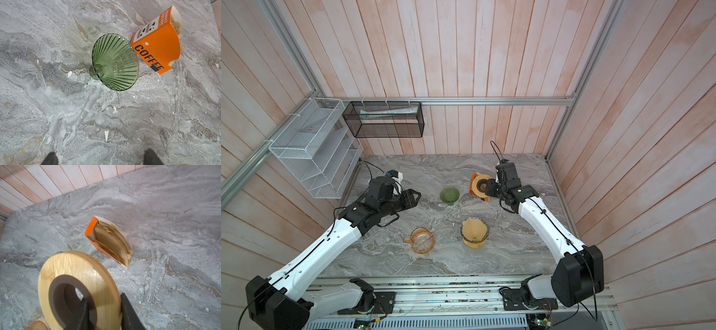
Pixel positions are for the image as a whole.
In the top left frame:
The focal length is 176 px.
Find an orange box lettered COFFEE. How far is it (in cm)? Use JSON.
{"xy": [157, 46], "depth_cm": 39.3}
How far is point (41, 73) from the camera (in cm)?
31.2
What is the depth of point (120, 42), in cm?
32.6
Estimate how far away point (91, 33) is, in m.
0.389
